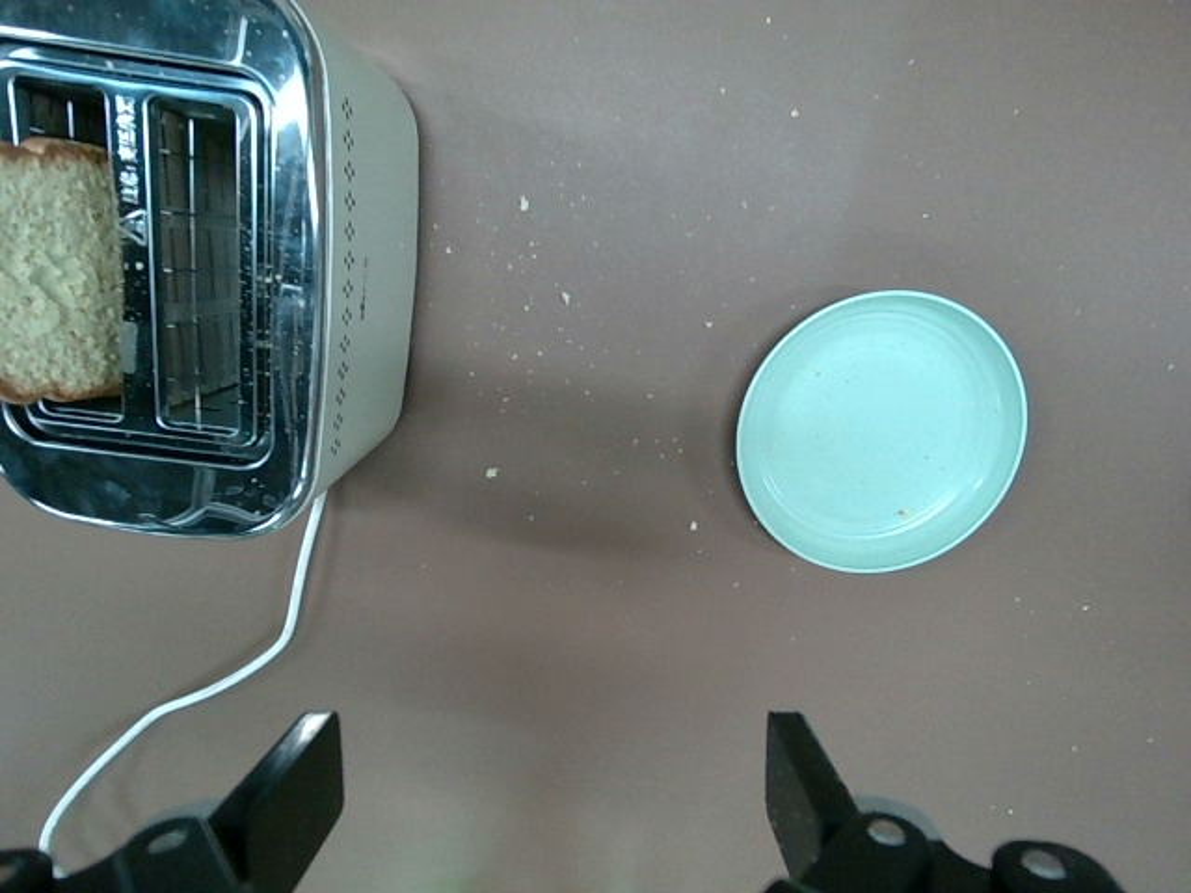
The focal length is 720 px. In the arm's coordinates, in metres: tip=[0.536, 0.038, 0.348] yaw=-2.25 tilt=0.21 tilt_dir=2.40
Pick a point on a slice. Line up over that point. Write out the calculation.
Slice: at (60, 227)
Going straight down, the gripper lands at: (592, 392)
Error right in the image: about -0.210 m
Error up in the image: about 0.115 m
Image right, in the arm's axes = (cos(yaw), sin(yaw)) = (cos(-2.25), sin(-2.25)) = (-0.628, -0.778)
Image up, in the arm's axes = (-sin(yaw), cos(yaw)) = (0.778, -0.628)
Move = error right * image right + error up * image up = -0.210 * (-0.628, -0.778) + 0.115 * (0.778, -0.628) = (0.221, 0.091) m
New position = tip + move = (0.536, 0.038) + (0.221, 0.091) = (0.757, 0.129) m
Distance to move = sqrt(0.221^2 + 0.091^2) = 0.239 m
Lined up before the move (within 0.02 m)? 0.239 >= 0.02, so no
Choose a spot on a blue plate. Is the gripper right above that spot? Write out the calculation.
Blue plate: at (883, 428)
Going straight down, the gripper lands at: (592, 392)
Error right in the image: about 0.204 m
Error up in the image: about -0.030 m
Image right, in the arm's axes = (cos(yaw), sin(yaw)) = (cos(-2.25), sin(-2.25)) = (-0.628, -0.778)
Image up, in the arm's axes = (-sin(yaw), cos(yaw)) = (0.778, -0.628)
Move = error right * image right + error up * image up = 0.204 * (-0.628, -0.778) + (-0.030) * (0.778, -0.628) = (-0.151, -0.140) m
New position = tip + move = (0.536, 0.038) + (-0.151, -0.140) = (0.385, -0.102) m
Distance to move = sqrt((-0.151)^2 + (-0.140)^2) = 0.206 m
Lined up (within 0.02 m)? 0.206 >= 0.02, so no
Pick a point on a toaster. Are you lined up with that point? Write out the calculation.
Toaster: at (263, 147)
Going straight down, the gripper lands at: (592, 392)
Error right in the image: about -0.125 m
Error up in the image: about 0.143 m
Image right, in the arm's axes = (cos(yaw), sin(yaw)) = (cos(-2.25), sin(-2.25)) = (-0.628, -0.778)
Image up, in the arm's axes = (-sin(yaw), cos(yaw)) = (0.778, -0.628)
Move = error right * image right + error up * image up = -0.125 * (-0.628, -0.778) + 0.143 * (0.778, -0.628) = (0.190, 0.007) m
New position = tip + move = (0.536, 0.038) + (0.190, 0.007) = (0.726, 0.045) m
Distance to move = sqrt(0.190^2 + 0.007^2) = 0.190 m
Lined up (within 0.02 m)? 0.190 >= 0.02, so no
